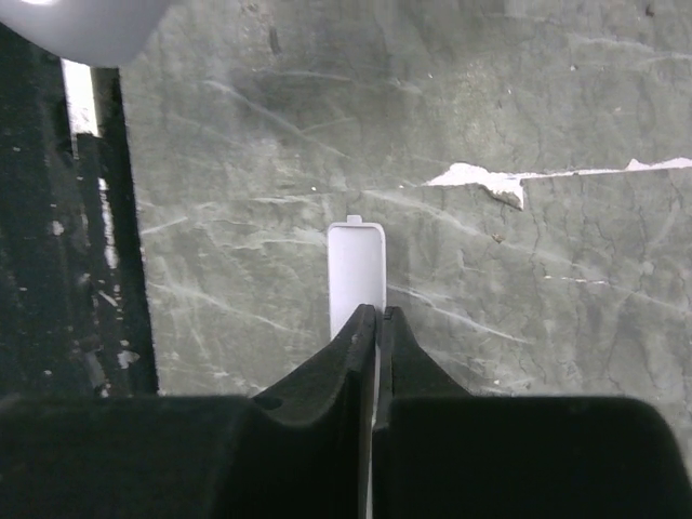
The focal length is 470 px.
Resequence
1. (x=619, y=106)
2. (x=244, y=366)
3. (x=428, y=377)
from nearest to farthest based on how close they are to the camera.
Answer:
(x=428, y=377) → (x=619, y=106) → (x=244, y=366)

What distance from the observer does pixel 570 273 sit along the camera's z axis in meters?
0.149

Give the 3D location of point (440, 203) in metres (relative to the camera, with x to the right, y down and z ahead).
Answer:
(0.032, -0.019, 0.154)

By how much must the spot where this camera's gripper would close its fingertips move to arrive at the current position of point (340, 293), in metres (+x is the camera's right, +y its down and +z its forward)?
(-0.013, -0.006, 0.012)

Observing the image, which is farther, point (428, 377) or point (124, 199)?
point (124, 199)

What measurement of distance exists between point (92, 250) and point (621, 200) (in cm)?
18.3

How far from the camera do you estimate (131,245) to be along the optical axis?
0.573 feet

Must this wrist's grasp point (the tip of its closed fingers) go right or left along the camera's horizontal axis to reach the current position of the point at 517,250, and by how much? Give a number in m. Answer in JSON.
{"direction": "right", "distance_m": 0.046}

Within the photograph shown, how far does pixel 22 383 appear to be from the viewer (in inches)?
7.30

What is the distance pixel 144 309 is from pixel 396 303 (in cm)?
9.1

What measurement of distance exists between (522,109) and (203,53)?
108mm

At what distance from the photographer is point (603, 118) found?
0.465 ft

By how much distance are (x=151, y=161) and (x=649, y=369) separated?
0.185 m

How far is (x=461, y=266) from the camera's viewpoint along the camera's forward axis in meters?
0.155

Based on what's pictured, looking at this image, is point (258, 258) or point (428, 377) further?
point (258, 258)

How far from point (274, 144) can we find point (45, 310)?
0.340 ft

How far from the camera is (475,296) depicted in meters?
0.156

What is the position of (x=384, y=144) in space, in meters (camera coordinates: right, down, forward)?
(0.013, -0.038, 0.155)

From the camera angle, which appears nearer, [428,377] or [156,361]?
[428,377]

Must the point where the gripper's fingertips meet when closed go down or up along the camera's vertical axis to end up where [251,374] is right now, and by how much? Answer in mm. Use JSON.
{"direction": "down", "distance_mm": 23}

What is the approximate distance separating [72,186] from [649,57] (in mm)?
198

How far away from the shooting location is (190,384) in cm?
17.7

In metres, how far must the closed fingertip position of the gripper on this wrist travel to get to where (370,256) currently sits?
0.021

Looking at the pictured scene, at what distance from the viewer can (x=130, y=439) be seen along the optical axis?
0.033 metres

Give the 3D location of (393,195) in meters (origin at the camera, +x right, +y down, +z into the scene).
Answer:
(0.016, -0.022, 0.157)

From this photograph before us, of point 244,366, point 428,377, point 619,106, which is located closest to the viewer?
point 428,377

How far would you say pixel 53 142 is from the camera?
17.4 cm
